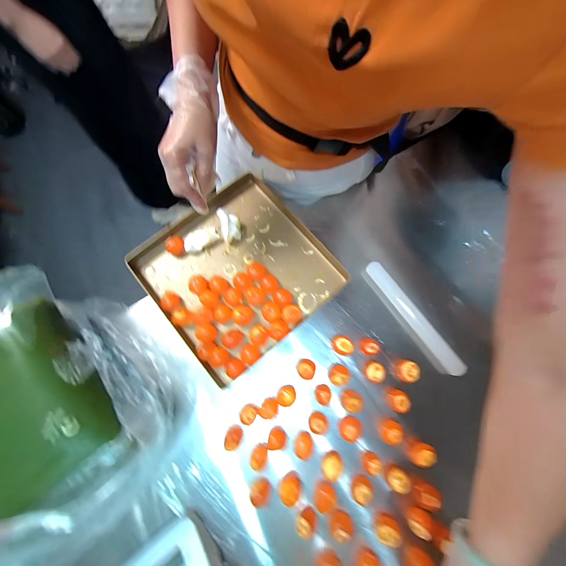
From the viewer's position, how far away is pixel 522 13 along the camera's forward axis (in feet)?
0.335

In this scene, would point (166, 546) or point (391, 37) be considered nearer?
point (391, 37)

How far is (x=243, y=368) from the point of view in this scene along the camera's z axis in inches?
15.53

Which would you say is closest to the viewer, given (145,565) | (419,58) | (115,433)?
(419,58)

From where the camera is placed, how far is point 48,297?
0.350 metres

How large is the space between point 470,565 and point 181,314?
44.0 cm

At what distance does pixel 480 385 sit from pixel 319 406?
1.541 feet

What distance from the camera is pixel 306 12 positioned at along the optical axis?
0.504 ft

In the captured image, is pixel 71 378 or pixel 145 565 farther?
pixel 145 565

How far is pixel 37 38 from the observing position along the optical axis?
1.999ft

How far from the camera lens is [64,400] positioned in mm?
285

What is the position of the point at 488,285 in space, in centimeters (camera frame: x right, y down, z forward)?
(59.6, 0.9, 72.1)

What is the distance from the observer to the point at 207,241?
44.7cm

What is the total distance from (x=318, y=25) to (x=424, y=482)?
53.6 cm

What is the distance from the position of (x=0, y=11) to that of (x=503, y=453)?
3.801 feet

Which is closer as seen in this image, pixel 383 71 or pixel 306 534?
pixel 383 71

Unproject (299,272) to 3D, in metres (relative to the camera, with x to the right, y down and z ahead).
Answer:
(0.029, -0.020, 0.451)

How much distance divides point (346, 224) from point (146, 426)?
0.919 meters

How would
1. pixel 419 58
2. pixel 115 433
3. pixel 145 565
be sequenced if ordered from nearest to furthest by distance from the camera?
pixel 419 58, pixel 115 433, pixel 145 565

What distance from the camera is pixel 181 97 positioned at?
0.287 m

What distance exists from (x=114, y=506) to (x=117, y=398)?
11.0 centimetres

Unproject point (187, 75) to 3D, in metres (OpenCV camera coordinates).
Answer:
(-0.109, -0.237, 0.284)

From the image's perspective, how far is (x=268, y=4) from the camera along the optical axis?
0.533ft
